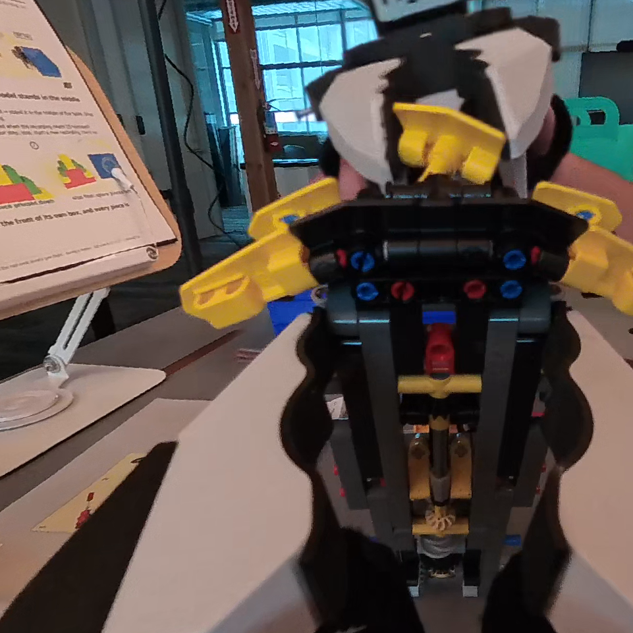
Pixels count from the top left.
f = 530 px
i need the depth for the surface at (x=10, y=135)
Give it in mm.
approximately 526 millimetres
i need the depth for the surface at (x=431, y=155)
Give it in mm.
approximately 127 millimetres
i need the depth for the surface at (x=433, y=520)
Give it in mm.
approximately 167 millimetres
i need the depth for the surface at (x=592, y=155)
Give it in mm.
approximately 1260 millimetres
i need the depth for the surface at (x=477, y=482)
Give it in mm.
approximately 150 millimetres
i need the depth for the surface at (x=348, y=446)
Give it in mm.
approximately 158 millimetres
